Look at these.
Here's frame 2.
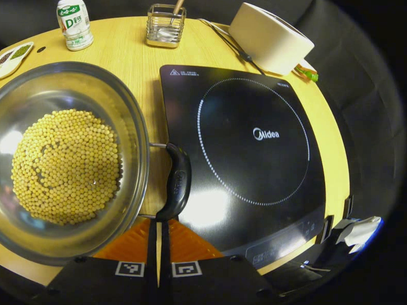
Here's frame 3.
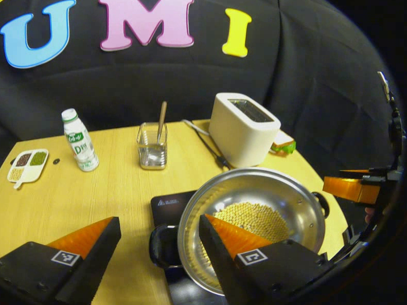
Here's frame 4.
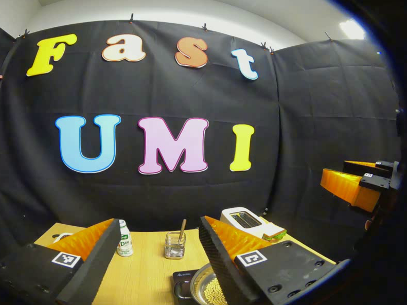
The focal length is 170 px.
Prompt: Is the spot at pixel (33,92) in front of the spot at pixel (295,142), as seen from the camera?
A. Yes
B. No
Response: A

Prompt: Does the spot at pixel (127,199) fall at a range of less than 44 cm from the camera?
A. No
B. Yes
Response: A

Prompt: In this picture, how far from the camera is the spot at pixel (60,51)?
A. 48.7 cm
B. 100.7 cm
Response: A

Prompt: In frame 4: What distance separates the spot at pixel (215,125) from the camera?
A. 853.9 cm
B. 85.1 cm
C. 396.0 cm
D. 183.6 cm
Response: B

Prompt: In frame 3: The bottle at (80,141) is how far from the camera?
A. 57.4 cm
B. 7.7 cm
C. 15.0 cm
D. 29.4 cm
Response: D

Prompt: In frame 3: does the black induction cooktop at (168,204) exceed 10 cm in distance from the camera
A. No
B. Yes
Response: B

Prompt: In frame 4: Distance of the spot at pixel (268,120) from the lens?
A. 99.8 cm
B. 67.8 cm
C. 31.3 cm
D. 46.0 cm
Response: A

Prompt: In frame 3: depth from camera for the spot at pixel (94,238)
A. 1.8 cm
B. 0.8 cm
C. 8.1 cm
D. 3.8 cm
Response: C

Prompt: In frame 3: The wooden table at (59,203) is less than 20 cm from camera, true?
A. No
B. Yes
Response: A

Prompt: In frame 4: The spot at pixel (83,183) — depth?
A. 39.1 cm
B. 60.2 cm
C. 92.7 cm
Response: B

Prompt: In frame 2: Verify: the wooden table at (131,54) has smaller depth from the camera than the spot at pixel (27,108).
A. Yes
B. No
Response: B

